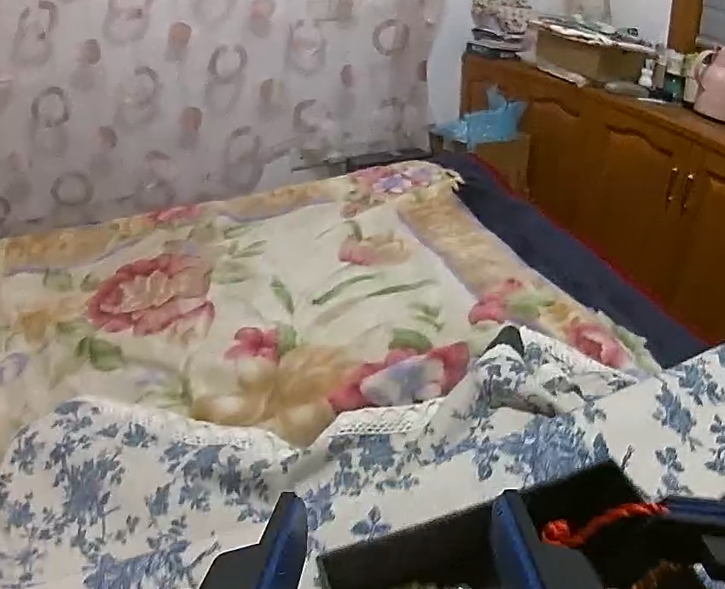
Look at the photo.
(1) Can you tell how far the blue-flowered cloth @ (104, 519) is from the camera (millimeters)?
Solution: 467 millimeters
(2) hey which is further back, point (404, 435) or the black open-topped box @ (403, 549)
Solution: point (404, 435)
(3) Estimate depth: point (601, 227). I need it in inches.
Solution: 62.0 inches
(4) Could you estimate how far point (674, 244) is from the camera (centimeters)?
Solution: 131.5 centimeters
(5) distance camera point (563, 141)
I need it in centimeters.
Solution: 165.2 centimeters
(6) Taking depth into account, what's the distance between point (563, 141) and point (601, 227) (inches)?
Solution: 12.9 inches
